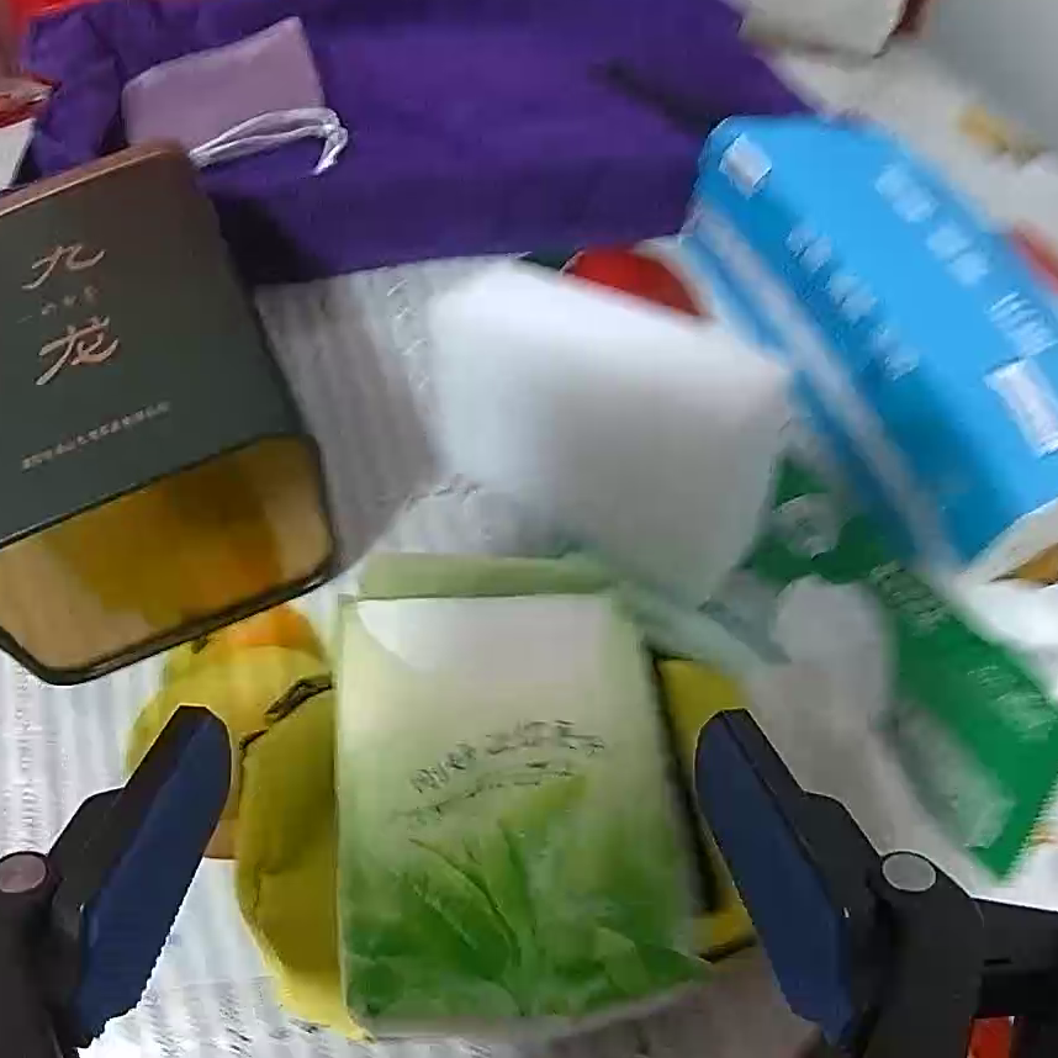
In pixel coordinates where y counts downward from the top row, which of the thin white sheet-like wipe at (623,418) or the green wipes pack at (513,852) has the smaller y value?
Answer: the thin white sheet-like wipe
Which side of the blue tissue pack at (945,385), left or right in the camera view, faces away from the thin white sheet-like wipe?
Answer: right
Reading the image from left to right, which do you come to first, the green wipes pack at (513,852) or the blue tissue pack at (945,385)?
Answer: the green wipes pack
